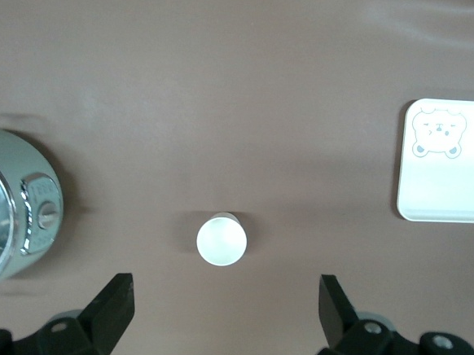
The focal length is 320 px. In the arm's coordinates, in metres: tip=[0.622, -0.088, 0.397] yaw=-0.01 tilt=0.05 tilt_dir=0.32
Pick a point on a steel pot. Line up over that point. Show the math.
Steel pot: at (15, 209)
Spot straight below the gripper: (229, 191)
Gap right in the image ≈ -0.290 m
Gap up in the image ≈ -0.001 m
Image right, in the arm's axes = (cos(yaw), sin(yaw)) = (cos(-0.01), sin(-0.01)) = (1.000, -0.010)
Image up, in the arm's axes = (-sin(yaw), cos(yaw)) = (0.010, 1.000)
Move = gap right · image right + gap up · image up = -0.290 · (1.000, -0.010) + (-0.001) · (0.010, 1.000) = (-0.290, 0.002) m
Target = tip + move = (0.622, -0.088) + (-0.290, 0.002) = (0.332, -0.086) m
Length of the move = √((-0.290)² + 0.002²) = 0.290 m
Lined up before the move (within 0.02 m)? 0.290 ≥ 0.02, so no
